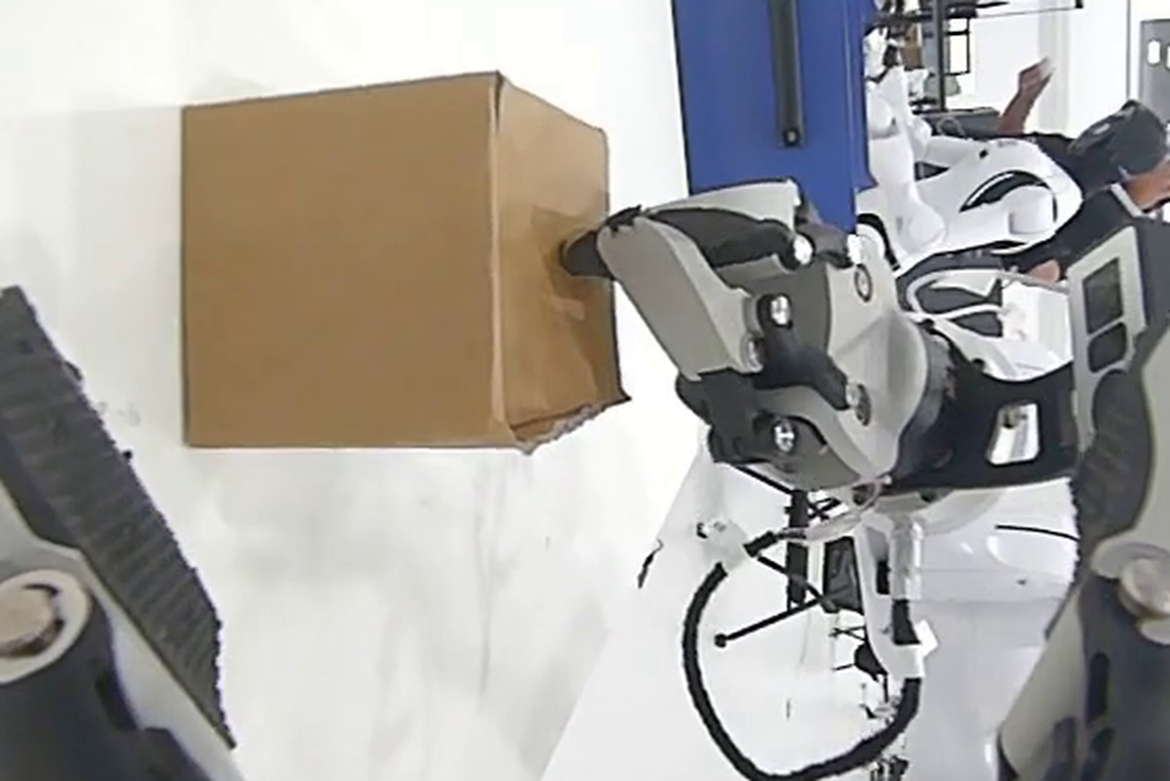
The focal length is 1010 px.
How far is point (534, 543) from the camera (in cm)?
44.2
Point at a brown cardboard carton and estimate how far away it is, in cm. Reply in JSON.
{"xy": [375, 287], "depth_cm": 22.2}
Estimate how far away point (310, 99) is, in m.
0.225
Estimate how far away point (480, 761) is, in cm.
37.9
